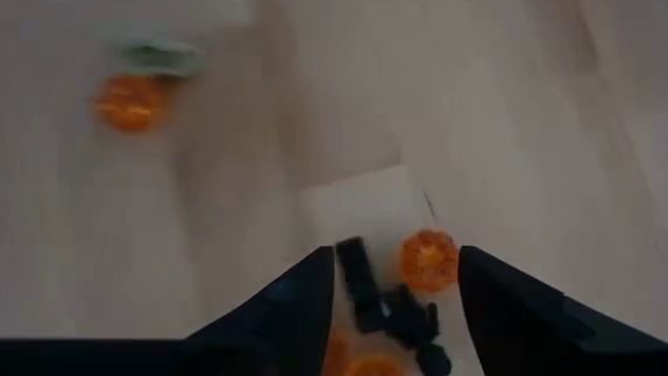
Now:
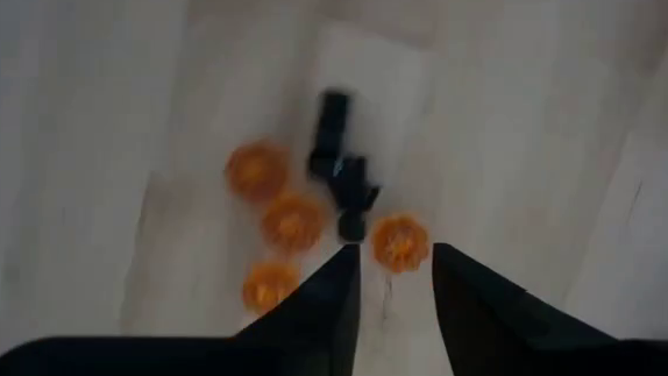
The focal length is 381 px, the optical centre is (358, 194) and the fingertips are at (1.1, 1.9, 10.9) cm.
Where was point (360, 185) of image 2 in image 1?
[415, 309]
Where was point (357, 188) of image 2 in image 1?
[414, 317]
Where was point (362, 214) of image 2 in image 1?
[435, 340]
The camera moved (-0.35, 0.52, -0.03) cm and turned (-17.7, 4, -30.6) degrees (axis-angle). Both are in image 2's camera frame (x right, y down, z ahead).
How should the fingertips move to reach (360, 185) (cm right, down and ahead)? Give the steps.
Match in image 1: (415, 309)
Lens distortion: small
Corrected for the turn = (415, 309) rotated by (17.7, -4, 30.6) degrees = (354, 198)
Shift in y = 198 - 185 = 13 px
Pixels from centre = 198 - 194 = 4 px
Depth = (focal length * move down - pixels from centre * move ahead) / shift = (381 * 0.52 - 4 * (-0.03)) / 13 = (198.12 - (-0.12)) / 13 = 198.24 / 13 = 15.2 cm
Right of the camera = (x - centre x) * depth / focal length = (360 - 358) * 15.2 / 381 = 0.1 cm
Down from the camera = (y - centre y) * depth / focal length = (185 - 194) * 15.2 / 381 = -0.4 cm
From the fingertips = (right, down, depth) - fingertips = (0.1, -0.4, 15.2) - (1.1, 1.9, 10.9) = (-1.0, -2.3, 4.3) cm
Between the fingers? no
